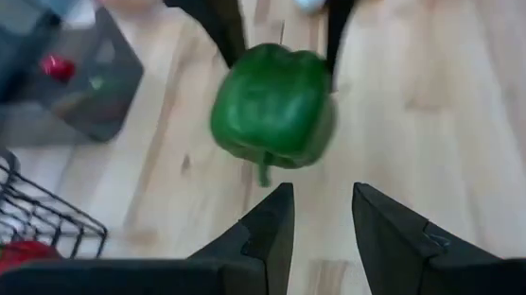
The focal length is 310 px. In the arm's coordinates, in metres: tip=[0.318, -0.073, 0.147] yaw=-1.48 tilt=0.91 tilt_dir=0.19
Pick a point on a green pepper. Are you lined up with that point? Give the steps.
Green pepper: pixel (272, 112)
Where the gripper would land if lowered straight down: (335, 269)
Error right in the picture ≈ -0.027 m
Error up in the picture ≈ 0.062 m
Picture right, in the arm's axes = (cos(yaw), sin(yaw)) = (cos(-1.48), sin(-1.48)) = (0.091, -0.996)
Picture up, in the arm's axes = (-sin(yaw), cos(yaw)) = (0.996, 0.091)
Move = error right × picture right + error up × picture up = -0.027 × (0.091, -0.996) + 0.062 × (0.996, 0.091) = (0.059, 0.033) m
Goal = tip + move = (0.318, -0.073) + (0.059, 0.033) = (0.377, -0.040) m
Length of the move = √(0.059² + 0.033²) = 0.068 m
Lined up (within 0.02 m)? 0.068 ≥ 0.02, so no
